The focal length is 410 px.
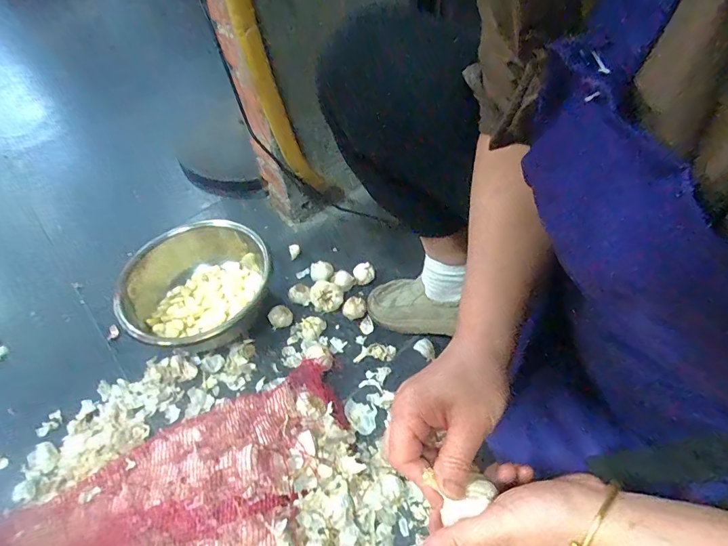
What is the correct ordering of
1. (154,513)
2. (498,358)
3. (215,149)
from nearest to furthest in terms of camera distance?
1. (498,358)
2. (154,513)
3. (215,149)

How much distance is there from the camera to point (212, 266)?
0.832 meters

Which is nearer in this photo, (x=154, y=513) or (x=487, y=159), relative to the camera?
(x=487, y=159)

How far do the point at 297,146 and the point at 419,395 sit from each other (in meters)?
0.625

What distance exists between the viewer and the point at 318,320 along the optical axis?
73.5 cm

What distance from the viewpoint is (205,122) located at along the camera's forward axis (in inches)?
36.62

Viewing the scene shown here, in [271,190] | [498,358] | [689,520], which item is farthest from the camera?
[271,190]

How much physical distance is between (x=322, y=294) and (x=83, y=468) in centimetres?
44.7

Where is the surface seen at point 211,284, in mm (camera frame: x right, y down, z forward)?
(-299, 23, 799)

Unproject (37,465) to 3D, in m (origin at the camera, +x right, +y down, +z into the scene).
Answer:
(-0.493, 0.290, 0.617)

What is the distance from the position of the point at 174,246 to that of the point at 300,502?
542mm

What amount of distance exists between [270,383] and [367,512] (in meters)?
0.253

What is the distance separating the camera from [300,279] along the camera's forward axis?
0.827 metres

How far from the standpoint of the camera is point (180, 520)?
0.500 m

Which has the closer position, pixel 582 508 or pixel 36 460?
pixel 582 508

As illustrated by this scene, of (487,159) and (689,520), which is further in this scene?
(487,159)

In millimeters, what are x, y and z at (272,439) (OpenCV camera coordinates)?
(-126, 229, 561)

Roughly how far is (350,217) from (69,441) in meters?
0.637

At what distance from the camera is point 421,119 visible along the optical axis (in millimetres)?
520

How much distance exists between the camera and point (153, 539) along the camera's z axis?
19.73 inches

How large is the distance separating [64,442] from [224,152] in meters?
0.710

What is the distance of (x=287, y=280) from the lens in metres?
0.818

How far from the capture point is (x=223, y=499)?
0.513 metres
